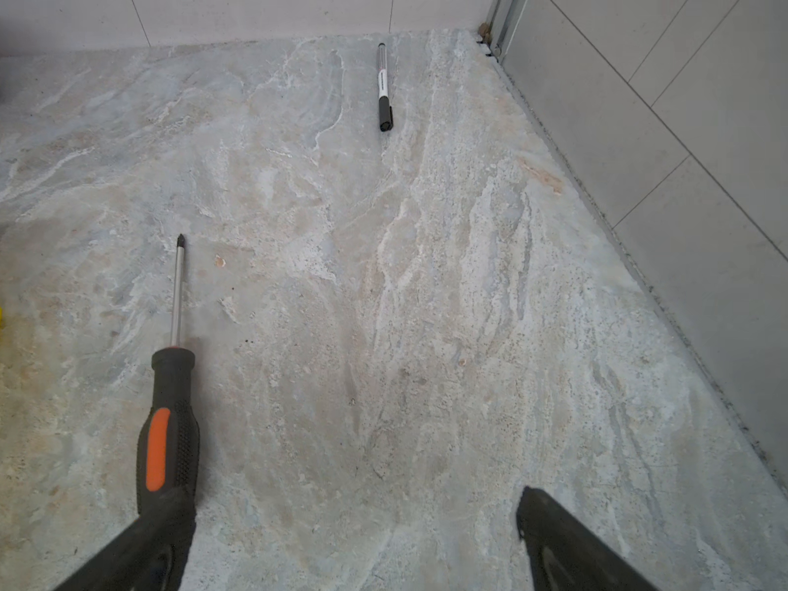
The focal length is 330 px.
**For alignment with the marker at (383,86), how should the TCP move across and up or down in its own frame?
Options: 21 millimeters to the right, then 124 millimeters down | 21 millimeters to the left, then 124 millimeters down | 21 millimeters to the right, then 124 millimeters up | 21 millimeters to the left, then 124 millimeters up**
21 millimeters to the right, then 124 millimeters up

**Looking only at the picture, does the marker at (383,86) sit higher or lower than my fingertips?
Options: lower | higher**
higher

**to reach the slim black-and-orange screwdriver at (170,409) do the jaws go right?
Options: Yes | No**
No

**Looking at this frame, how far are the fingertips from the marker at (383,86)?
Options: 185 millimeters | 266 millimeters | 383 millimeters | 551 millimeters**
383 millimeters

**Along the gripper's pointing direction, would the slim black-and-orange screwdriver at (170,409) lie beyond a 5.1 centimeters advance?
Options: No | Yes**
Yes

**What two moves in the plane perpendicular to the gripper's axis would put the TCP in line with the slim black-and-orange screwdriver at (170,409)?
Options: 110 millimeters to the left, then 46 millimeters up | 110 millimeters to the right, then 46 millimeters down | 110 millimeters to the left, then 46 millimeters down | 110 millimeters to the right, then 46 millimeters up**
110 millimeters to the left, then 46 millimeters down

